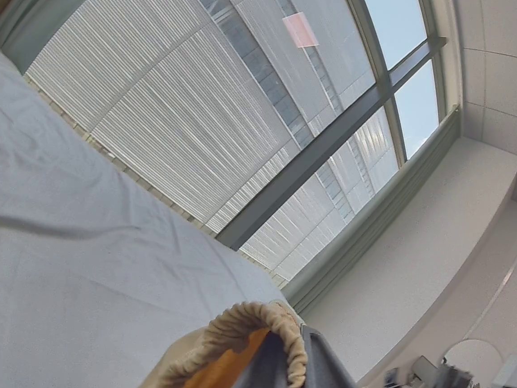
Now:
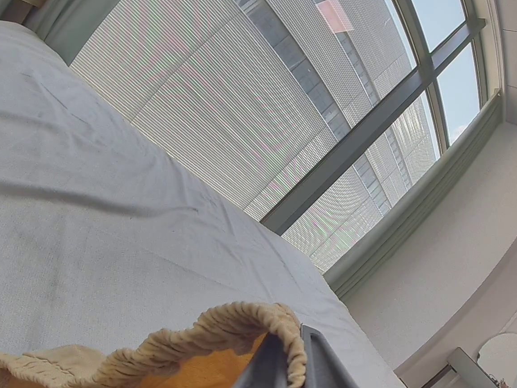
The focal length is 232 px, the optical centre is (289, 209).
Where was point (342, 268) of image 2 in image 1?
[302, 281]
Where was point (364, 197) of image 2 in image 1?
[329, 208]
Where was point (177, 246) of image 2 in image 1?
[113, 267]
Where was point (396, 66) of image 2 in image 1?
[361, 81]
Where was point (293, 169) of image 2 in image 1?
[253, 181]
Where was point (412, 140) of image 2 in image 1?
[376, 153]
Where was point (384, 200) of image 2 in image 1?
[349, 211]
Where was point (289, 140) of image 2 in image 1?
[249, 152]
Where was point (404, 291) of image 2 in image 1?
[366, 302]
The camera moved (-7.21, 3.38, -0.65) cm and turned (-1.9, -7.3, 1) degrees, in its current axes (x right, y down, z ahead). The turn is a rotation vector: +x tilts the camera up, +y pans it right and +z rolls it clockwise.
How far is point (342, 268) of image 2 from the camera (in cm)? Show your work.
Same point in image 1: (302, 281)
Lens distortion: small
Corrected for the turn = (302, 281) rotated by (1.9, 7.3, -1) degrees = (333, 273)
Disparity in x = 333 - 342 = -9 px, too small to triangulate
Estimated depth ≈ 180.3 cm
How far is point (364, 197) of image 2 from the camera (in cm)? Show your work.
Same point in image 1: (329, 208)
Lens distortion: small
Corrected for the turn = (329, 208) rotated by (1.9, 7.3, -1) degrees = (360, 199)
Disparity in x = 360 - 364 = -4 px, too small to triangulate
Estimated depth ≈ 174.1 cm
